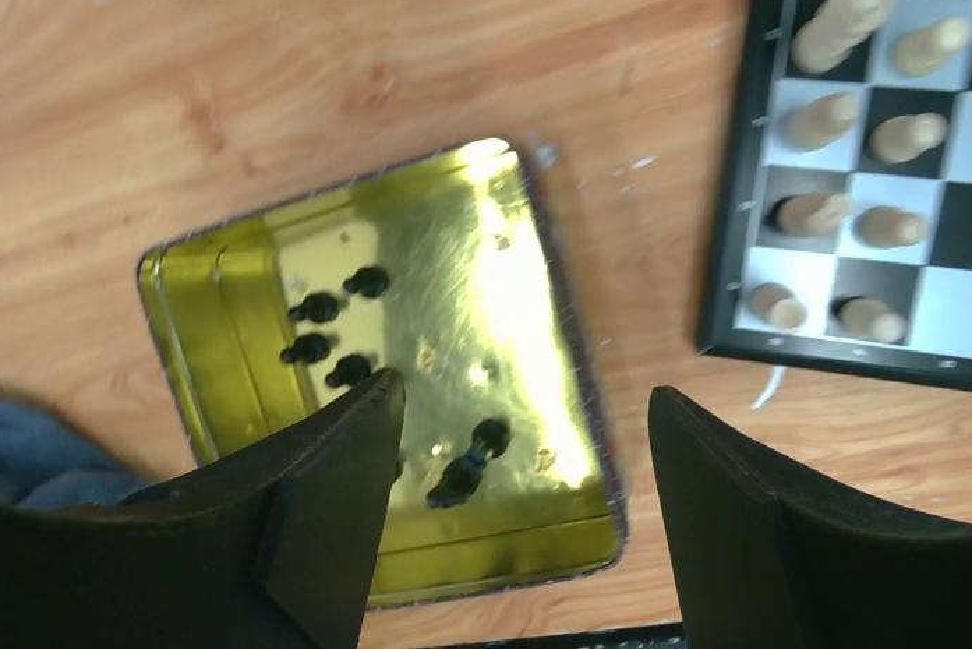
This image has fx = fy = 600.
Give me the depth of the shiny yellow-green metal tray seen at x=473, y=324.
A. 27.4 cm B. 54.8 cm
A.
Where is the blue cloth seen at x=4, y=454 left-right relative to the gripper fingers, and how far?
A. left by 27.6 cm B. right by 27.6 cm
A.
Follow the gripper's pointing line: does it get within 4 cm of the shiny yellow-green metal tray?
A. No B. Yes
A.
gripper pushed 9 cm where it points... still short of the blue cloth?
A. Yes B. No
B.
